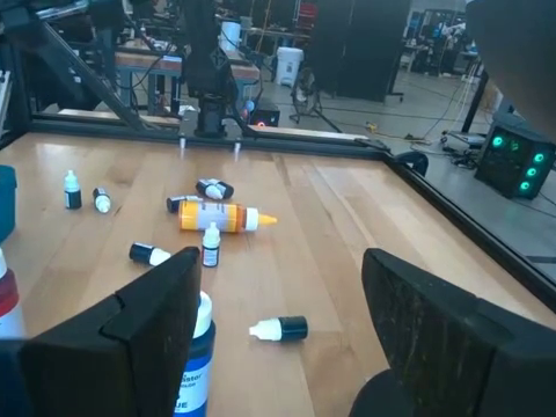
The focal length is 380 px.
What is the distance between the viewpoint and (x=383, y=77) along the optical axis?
4.613 meters

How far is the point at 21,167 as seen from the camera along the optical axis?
526 mm

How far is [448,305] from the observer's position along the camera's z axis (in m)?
0.073

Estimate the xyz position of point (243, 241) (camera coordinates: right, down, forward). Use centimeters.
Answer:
(-4.2, 4.0, 44.6)

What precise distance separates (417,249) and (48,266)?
43.2cm

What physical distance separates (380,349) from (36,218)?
0.397 metres

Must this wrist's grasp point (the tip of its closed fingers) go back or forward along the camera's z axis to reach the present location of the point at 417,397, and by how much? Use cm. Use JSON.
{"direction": "back", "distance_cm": 2.9}

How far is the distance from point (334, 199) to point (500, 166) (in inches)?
153.63

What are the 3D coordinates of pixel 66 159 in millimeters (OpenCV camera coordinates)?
(-346, -81, 577)

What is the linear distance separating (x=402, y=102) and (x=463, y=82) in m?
0.900

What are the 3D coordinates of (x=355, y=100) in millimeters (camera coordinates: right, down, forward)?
(922, -1316, 4620)

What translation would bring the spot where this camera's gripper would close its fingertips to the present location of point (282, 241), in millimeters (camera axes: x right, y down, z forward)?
(4, 22, 352)

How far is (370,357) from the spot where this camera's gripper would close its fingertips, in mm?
240

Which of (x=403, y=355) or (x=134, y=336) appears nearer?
(x=134, y=336)

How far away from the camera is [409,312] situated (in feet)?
0.269

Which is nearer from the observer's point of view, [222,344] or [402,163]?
[222,344]

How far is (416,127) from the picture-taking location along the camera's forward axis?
15.570 feet

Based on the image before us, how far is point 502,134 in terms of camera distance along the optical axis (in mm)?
3838

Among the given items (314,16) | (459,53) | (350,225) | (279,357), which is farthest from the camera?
(459,53)

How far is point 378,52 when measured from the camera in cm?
445.0

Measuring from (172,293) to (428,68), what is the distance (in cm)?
555.5

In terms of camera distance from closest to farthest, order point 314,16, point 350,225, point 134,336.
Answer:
point 134,336
point 350,225
point 314,16

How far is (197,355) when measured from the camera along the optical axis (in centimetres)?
18.9

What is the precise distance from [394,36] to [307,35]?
109.0cm

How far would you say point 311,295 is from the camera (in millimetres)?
376

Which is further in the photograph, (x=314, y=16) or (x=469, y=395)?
(x=314, y=16)

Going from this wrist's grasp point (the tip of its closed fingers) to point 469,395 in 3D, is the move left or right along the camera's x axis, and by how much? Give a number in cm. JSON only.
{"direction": "right", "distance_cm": 3.2}
